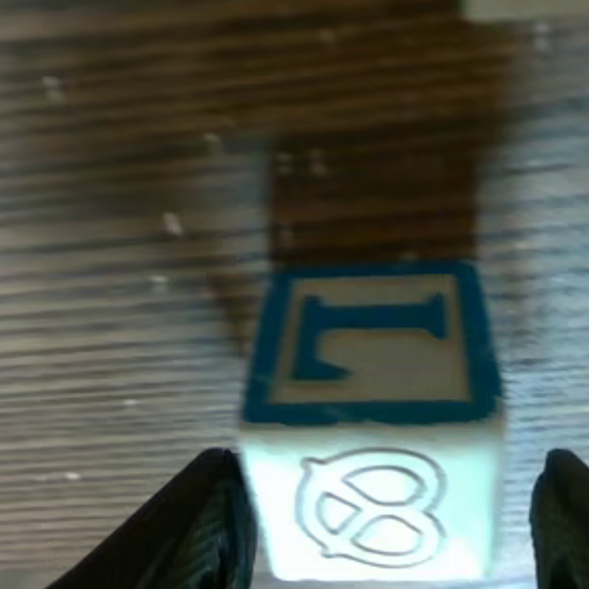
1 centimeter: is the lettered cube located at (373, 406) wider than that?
yes
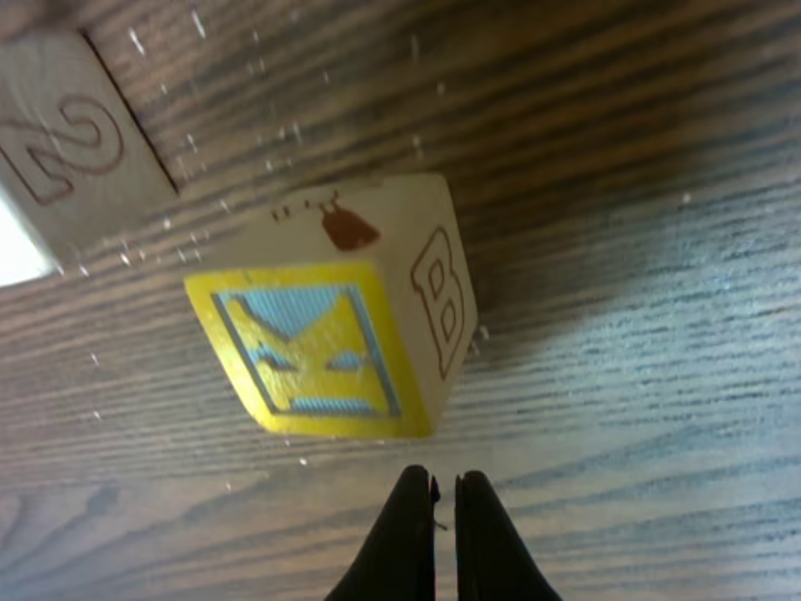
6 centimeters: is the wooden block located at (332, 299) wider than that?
no
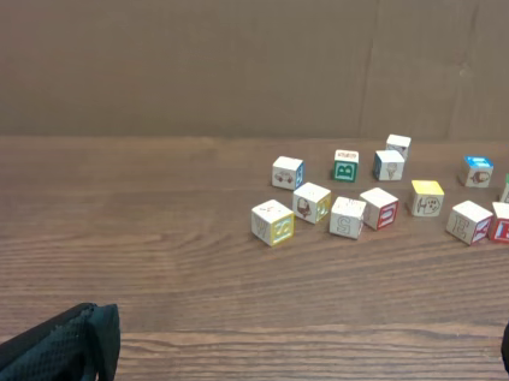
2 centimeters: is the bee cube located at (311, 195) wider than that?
yes
